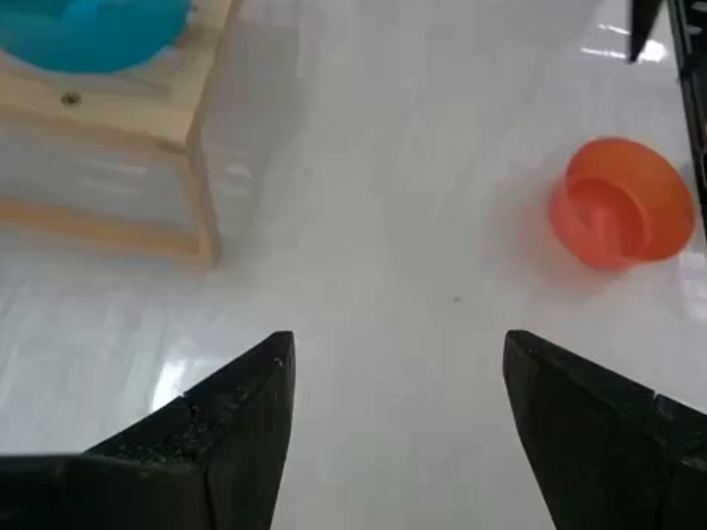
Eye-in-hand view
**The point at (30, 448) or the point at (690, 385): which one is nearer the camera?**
The point at (30, 448).

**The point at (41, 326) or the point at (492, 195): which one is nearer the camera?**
The point at (41, 326).

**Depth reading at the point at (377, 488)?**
372 mm.

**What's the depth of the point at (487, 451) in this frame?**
396 mm.

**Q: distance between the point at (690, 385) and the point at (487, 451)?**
204 mm.

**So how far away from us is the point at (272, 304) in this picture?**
404 mm.

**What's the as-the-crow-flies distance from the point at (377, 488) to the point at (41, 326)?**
268 mm.

